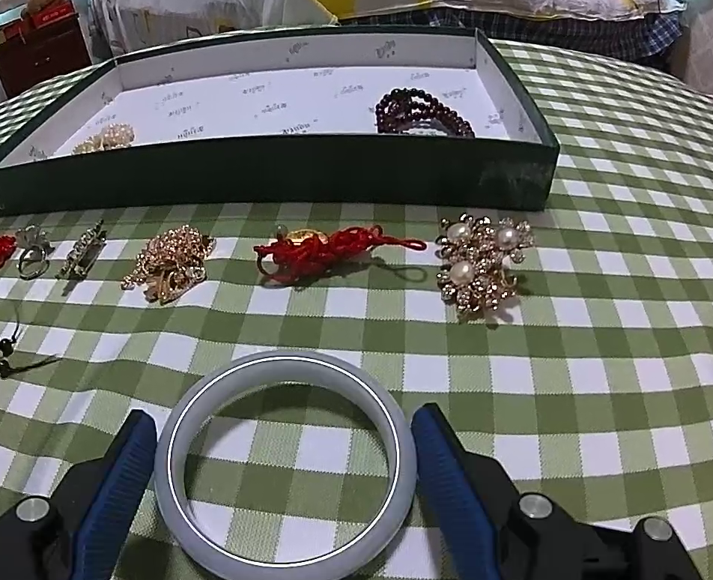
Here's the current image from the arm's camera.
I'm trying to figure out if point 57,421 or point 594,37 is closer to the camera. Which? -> Point 57,421, it seems.
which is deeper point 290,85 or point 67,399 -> I think point 290,85.
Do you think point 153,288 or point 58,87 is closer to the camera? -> Going with point 153,288.
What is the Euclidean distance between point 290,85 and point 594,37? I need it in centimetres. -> Around 95.4 centimeters, point to point.
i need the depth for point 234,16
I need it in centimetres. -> 63.7 centimeters, roughly.
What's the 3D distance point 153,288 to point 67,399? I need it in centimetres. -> ~5.8 centimeters
